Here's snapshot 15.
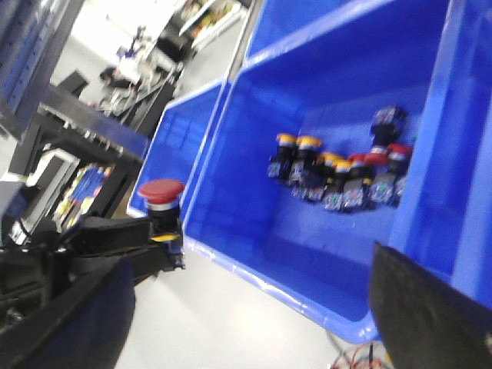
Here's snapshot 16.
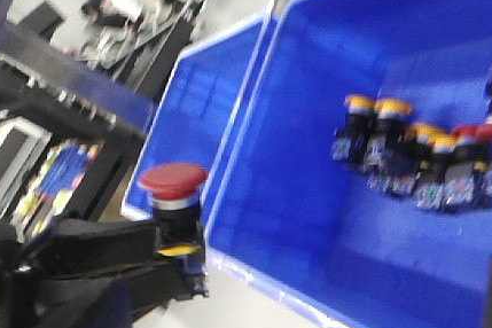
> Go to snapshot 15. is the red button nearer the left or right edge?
left
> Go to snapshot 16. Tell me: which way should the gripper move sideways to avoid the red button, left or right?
right
